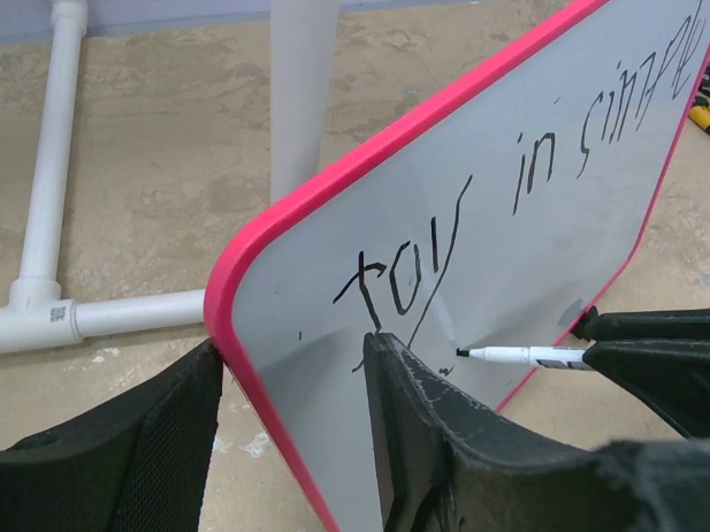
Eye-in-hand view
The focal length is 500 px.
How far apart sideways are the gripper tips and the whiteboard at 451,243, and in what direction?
Right by 5.4 centimeters
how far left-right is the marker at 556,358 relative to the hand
Right by 11.1 centimeters
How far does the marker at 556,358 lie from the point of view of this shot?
Around 22.2 centimeters
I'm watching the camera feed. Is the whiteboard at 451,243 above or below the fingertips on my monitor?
Above
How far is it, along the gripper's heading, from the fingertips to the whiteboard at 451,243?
Around 4.6 centimeters
